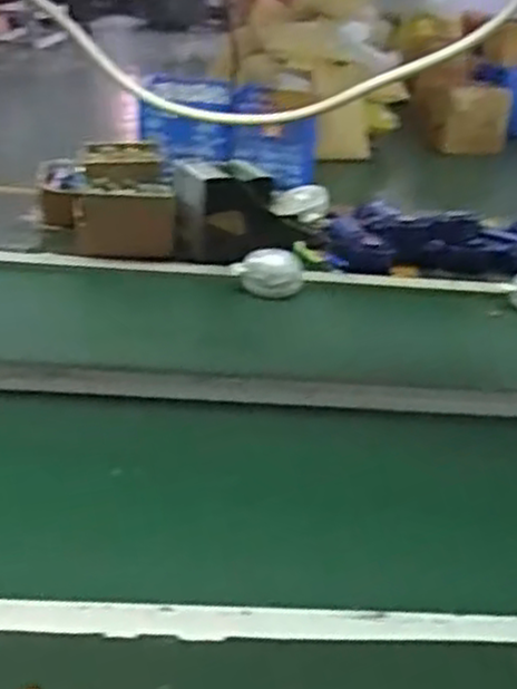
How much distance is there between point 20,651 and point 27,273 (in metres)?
0.77

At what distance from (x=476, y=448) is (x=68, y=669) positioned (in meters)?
0.50

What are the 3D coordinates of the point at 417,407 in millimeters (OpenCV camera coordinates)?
(186, 74, 993)

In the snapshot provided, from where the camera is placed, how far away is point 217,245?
136.1cm

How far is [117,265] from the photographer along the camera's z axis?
4.349 feet

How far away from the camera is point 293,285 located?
4.223ft

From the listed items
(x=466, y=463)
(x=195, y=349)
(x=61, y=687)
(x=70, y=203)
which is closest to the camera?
(x=61, y=687)

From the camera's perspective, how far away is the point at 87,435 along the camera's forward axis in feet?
3.17

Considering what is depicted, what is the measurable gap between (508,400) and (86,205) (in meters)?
0.74

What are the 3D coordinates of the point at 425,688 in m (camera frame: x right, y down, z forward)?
(0.120, 0.247, 0.615)

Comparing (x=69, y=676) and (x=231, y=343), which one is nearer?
(x=69, y=676)

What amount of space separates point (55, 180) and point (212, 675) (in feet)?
3.44

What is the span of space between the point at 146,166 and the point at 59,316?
14.50 inches

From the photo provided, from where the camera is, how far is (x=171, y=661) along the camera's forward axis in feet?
2.04

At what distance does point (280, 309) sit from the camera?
1244mm

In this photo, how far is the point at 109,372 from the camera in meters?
1.02

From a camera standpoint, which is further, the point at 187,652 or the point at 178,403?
the point at 178,403

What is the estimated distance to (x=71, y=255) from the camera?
1360mm

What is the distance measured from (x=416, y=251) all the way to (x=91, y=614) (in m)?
0.93

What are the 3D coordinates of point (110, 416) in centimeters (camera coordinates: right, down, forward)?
(-16.5, 8.0, 97.0)

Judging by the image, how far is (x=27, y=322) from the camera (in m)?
1.17

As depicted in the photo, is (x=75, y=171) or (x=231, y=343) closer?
(x=231, y=343)

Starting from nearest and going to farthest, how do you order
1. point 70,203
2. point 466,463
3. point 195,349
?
point 466,463 < point 195,349 < point 70,203
